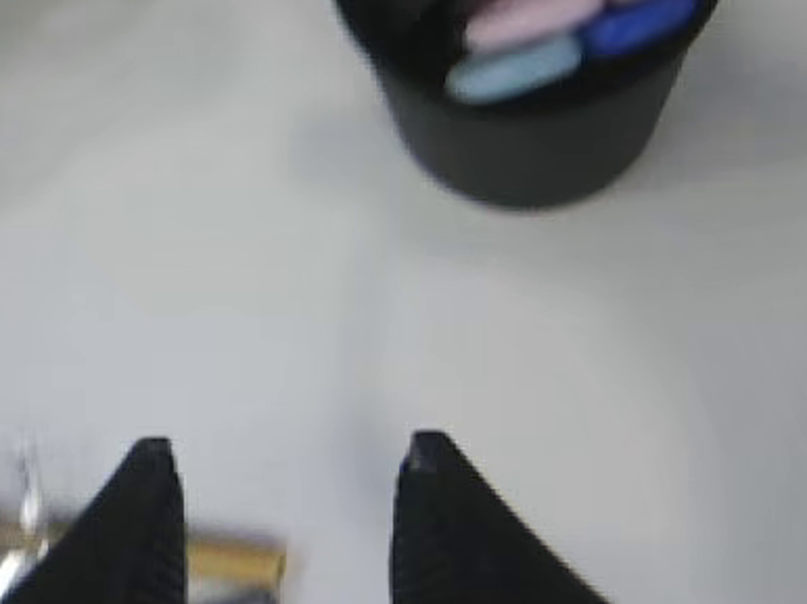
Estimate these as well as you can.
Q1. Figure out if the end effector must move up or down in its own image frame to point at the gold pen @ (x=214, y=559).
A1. down

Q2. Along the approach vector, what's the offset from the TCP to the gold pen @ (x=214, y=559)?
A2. 13.5 cm

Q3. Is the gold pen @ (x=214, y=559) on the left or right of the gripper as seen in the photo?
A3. left

